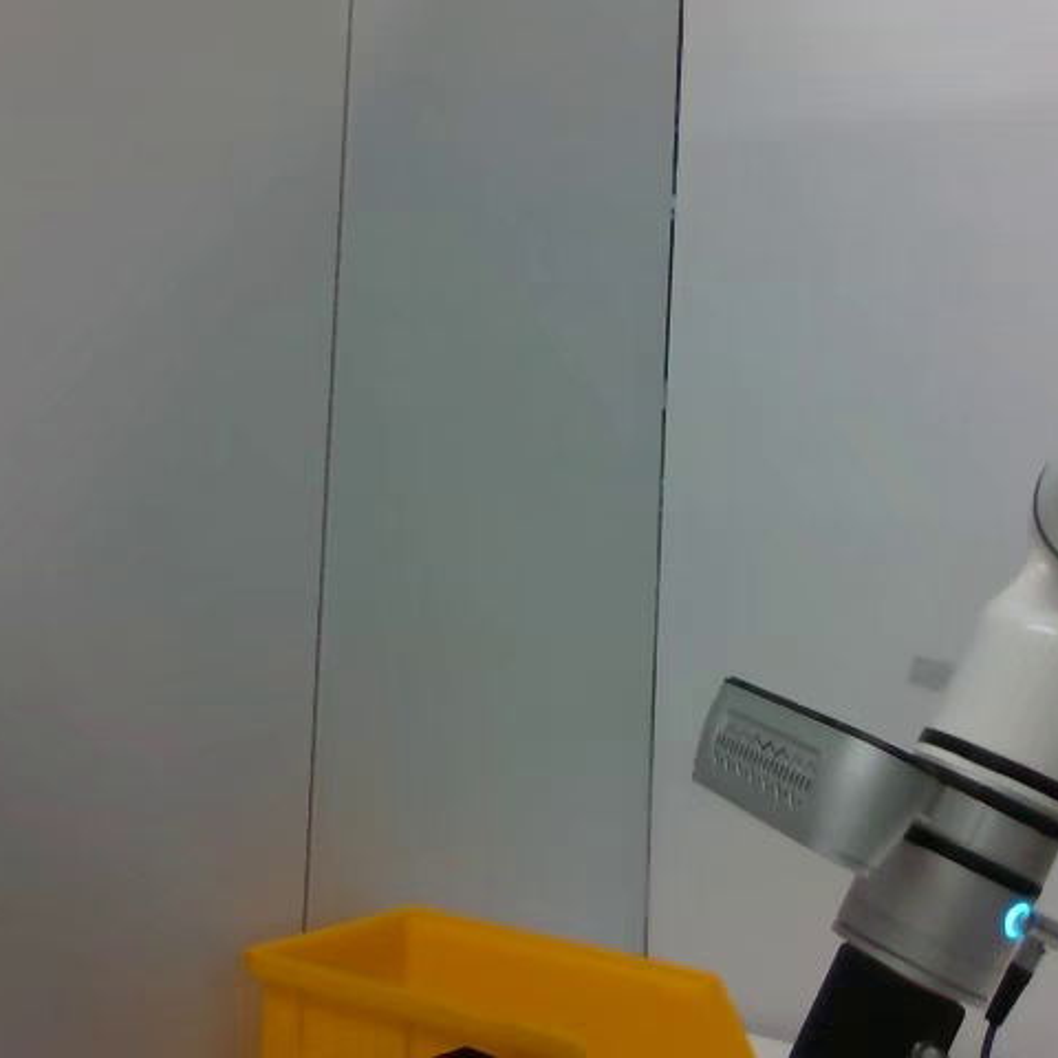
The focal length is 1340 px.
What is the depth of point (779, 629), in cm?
98.3
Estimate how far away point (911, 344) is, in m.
0.945
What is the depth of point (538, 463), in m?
0.893
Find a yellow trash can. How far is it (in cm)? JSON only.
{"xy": [459, 970], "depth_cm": 72.7}
